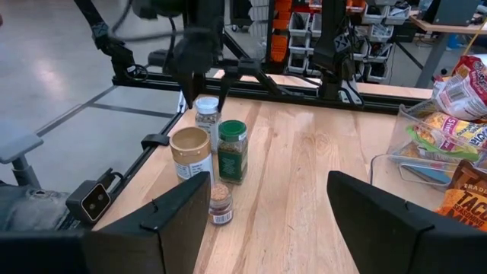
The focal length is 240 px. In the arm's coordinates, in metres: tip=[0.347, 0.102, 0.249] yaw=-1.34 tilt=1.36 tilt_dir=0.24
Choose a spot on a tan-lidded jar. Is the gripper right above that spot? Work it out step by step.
Tan-lidded jar: pixel (190, 151)
Where the gripper would land: below the picture
Offset right in the picture ≈ -0.090 m
Offset up in the picture ≈ 0.196 m
Picture right, in the arm's axes = (cos(yaw), sin(yaw)) = (cos(-1.34), sin(-1.34)) = (0.229, -0.973)
Picture up, in the arm's axes = (-sin(yaw), cos(yaw)) = (0.973, 0.229)
Move = offset right · picture right + offset up · picture up = -0.090 · (0.229, -0.973) + 0.196 · (0.973, 0.229) = (0.170, 0.132) m
Target = tip + move = (0.347, 0.102) + (0.170, 0.132) = (0.517, 0.234) m
Length of the move = √(0.170² + 0.132²) = 0.215 m
Lined up (within 0.02 m)? 0.215 ≥ 0.02, so no
